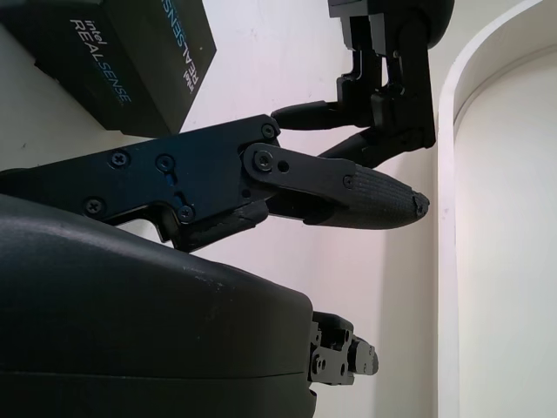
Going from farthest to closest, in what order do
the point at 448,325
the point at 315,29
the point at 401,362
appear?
the point at 315,29
the point at 401,362
the point at 448,325

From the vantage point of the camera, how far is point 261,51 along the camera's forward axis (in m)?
0.49

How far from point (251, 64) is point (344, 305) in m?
0.42

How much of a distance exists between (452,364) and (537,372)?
178 mm

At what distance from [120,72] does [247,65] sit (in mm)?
285

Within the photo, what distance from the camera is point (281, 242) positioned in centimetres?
56.7

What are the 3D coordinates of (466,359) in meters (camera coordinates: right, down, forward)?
(0.266, 0.221, 0.501)

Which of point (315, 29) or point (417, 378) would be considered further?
point (315, 29)

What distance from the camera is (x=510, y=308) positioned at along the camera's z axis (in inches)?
20.10

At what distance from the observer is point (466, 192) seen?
2.011 feet

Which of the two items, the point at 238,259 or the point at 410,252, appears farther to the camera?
the point at 410,252

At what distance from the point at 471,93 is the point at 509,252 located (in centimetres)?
34.3

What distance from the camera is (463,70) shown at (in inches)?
24.06

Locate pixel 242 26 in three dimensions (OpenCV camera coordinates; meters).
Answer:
(-0.056, -0.234, 0.435)

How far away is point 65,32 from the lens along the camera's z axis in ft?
0.57

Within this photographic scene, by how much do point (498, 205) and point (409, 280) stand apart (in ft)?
0.66

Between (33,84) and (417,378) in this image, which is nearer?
(33,84)

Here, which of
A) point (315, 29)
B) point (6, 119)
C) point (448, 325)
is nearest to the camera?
point (6, 119)

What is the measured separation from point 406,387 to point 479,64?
61.1cm

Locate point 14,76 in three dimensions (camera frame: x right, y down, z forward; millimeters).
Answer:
(-149, -73, 186)

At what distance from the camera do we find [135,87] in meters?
0.20

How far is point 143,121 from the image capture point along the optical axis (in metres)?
0.23

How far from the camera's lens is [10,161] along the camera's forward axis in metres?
0.18
